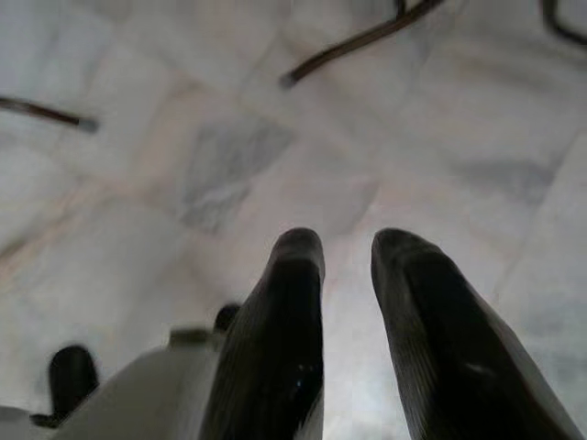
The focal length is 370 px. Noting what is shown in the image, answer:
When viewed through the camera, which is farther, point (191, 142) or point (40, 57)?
point (40, 57)

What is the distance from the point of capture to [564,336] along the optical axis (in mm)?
641

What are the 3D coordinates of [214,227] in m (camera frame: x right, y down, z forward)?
(-0.145, 0.020, 0.661)

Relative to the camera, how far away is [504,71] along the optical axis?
84.9 cm

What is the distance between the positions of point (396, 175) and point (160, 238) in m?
0.45

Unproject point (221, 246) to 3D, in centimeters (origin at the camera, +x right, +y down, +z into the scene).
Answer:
(-13.0, 5.2, 65.5)

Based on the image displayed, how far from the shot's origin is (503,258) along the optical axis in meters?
0.66

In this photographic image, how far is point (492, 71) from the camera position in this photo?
0.85m

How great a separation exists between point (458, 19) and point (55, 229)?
3.161ft

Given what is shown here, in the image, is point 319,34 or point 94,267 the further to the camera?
point 319,34

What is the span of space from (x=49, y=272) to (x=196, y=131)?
0.36m

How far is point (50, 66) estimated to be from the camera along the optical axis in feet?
2.64

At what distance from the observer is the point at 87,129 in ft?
2.35

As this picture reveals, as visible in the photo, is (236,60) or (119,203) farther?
(236,60)

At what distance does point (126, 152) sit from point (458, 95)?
27.84 inches

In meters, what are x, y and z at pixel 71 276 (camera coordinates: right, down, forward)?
(-0.391, 0.104, 0.640)

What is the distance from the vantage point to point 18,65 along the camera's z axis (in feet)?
2.64

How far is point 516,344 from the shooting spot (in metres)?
0.07

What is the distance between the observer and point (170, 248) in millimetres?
652

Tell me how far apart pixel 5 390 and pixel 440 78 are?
3.351 ft

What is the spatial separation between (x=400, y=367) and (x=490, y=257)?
0.67m
